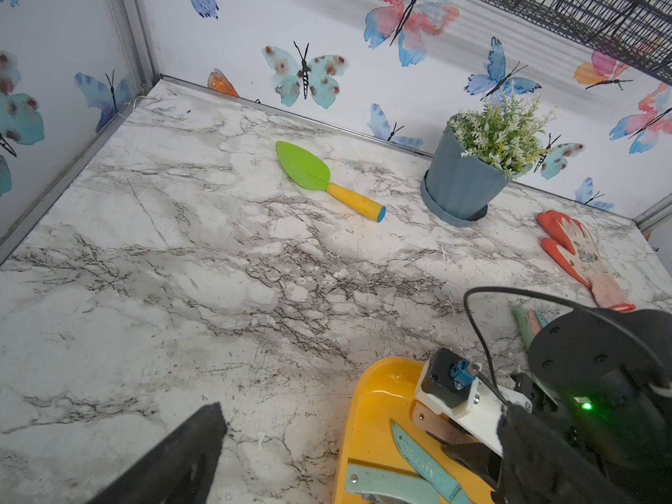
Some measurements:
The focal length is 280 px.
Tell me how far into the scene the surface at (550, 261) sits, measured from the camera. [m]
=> 0.494 metres
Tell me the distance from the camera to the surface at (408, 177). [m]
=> 0.535 metres
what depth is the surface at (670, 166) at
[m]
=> 0.586 metres
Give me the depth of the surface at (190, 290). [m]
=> 0.334 metres
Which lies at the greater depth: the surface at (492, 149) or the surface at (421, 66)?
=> the surface at (421, 66)
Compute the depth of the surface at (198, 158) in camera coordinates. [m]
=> 0.444 metres
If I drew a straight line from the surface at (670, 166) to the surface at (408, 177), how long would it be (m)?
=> 0.622 metres
